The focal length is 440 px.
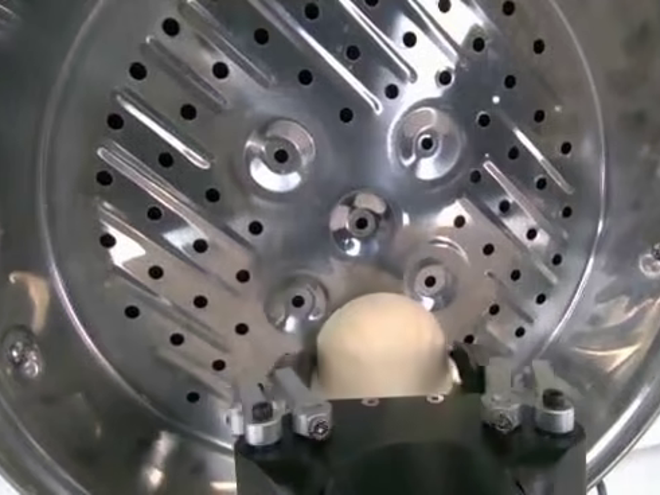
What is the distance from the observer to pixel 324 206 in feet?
0.728

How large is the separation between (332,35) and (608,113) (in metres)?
0.147

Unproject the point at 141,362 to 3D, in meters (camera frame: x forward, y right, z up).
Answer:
(0.224, -0.092, -0.057)

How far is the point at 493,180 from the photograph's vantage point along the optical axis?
0.764ft

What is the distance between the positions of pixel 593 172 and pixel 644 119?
3.8 centimetres

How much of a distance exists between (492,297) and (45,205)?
22.6 cm

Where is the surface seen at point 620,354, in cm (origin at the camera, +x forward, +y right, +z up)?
(21.9, 15.2, -5.6)

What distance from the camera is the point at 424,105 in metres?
0.216

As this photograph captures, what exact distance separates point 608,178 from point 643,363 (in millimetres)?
100

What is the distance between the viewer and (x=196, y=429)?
262 mm

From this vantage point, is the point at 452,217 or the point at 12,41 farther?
the point at 452,217

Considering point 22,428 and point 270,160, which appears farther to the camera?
point 270,160

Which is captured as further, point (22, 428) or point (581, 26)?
point (581, 26)

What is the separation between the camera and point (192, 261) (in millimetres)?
218

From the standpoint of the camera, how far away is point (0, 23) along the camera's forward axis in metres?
0.148

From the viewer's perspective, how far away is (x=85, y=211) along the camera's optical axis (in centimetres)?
20.2

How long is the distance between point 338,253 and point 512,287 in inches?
4.22

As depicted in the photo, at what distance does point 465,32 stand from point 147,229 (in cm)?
17.7

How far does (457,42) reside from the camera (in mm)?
210

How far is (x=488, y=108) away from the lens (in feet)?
0.726

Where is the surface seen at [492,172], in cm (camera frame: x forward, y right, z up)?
(23.1, 8.7, 4.0)

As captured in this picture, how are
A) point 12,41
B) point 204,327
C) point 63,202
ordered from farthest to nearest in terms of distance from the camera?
point 204,327 > point 63,202 > point 12,41

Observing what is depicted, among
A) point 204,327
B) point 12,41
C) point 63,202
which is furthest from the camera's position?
point 204,327
